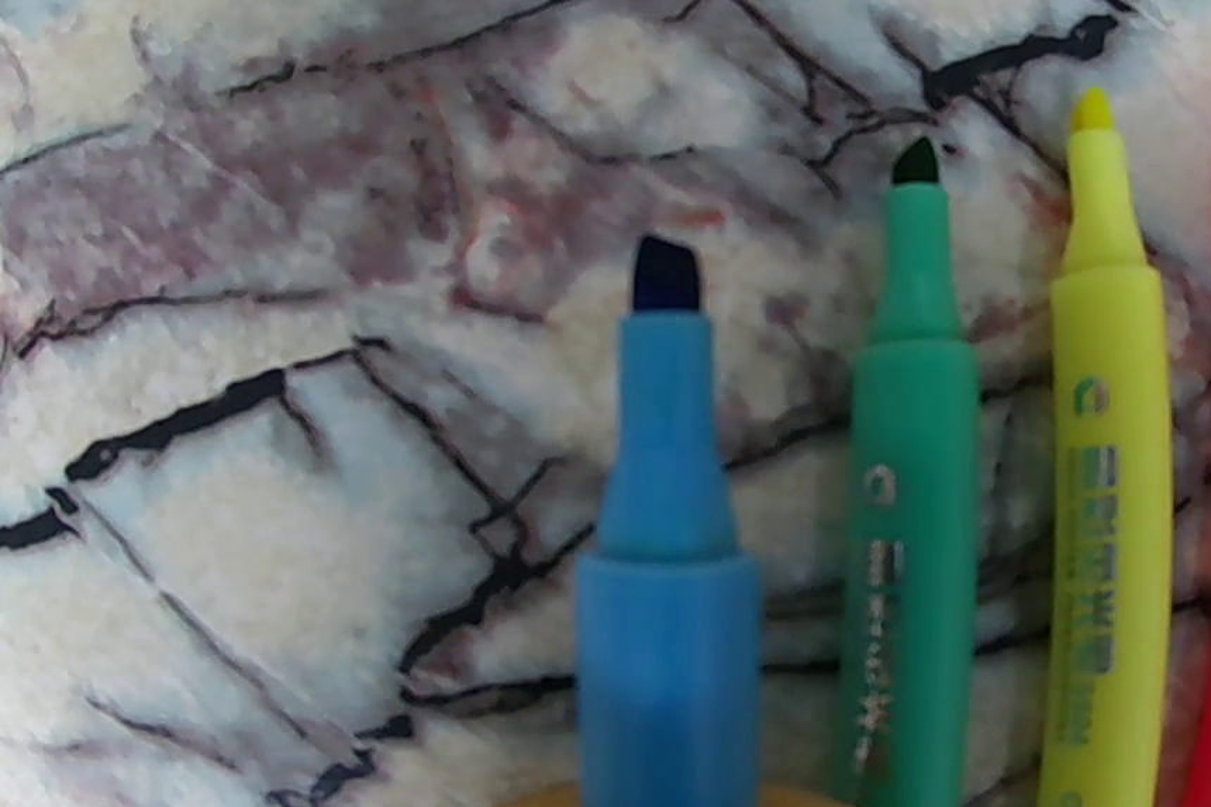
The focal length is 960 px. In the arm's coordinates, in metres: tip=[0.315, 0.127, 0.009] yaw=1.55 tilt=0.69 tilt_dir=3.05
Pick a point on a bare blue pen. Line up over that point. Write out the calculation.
Bare blue pen: pixel (668, 647)
Going straight down, the gripper lands at: (697, 749)
Gap right in the image ≈ -0.004 m
Gap up in the image ≈ 0.016 m
Image right, in the arm's axes = (cos(yaw), sin(yaw)) = (cos(1.55), sin(1.55)) = (0.021, 1.000)
Image up, in the arm's axes = (-sin(yaw), cos(yaw)) = (-1.000, 0.021)
Move = gap right × image right + gap up × image up = -0.004 × (0.021, 1.000) + 0.016 × (-1.000, 0.021) = (-0.016, -0.004) m
Goal = tip + move = (0.315, 0.127) + (-0.016, -0.004) = (0.299, 0.123) m
Length of the move = √((-0.016)² + (-0.004)²) = 0.016 m
Lined up to begin with (within 0.02 m)? 0.016 < 0.02, so yes
